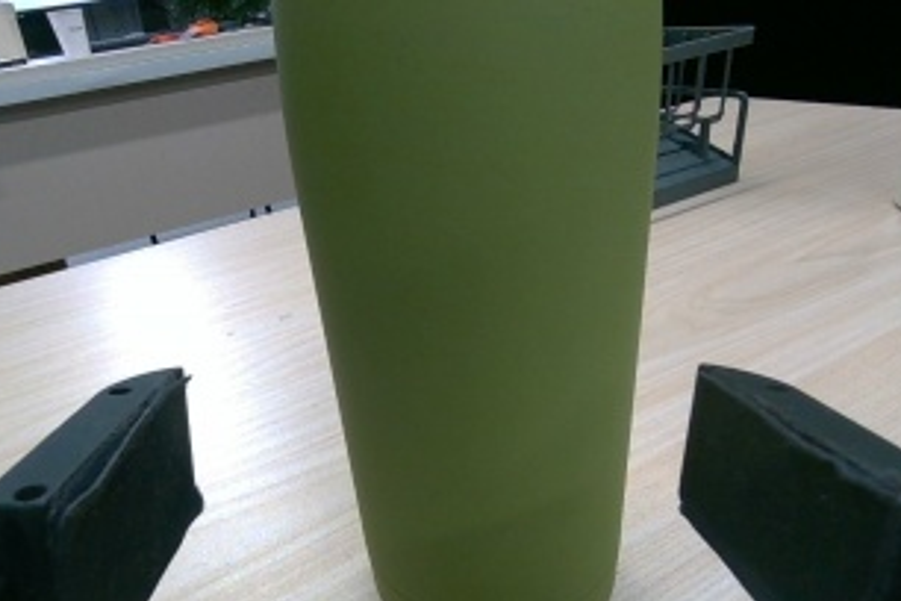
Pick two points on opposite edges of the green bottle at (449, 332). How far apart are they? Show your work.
Physical size ≈ 6.5 cm
Edge pixels: (325, 332), (637, 332)
Size in the image = 637 - 325 = 312 px
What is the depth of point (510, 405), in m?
0.126
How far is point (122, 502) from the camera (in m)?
0.077
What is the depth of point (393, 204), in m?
0.108
